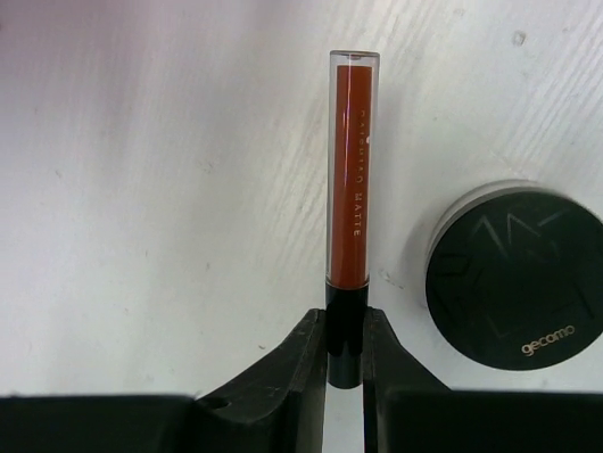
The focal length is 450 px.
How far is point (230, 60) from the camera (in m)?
0.158
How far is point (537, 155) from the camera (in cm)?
15.4
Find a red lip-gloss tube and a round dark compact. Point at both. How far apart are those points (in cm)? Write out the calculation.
Red lip-gloss tube: pixel (353, 68), depth ~ 10.7 cm
Round dark compact: pixel (525, 272), depth ~ 14.2 cm
Offset in the image plane ~ 7.3 cm
Depth offset = 14.2 - 10.7 = 3.5 cm
Distance = sqrt(offset in the image plane**2 + depth offset**2) = sqrt(7.3**2 + 3.5**2) = 8.1 cm
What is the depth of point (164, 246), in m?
0.186
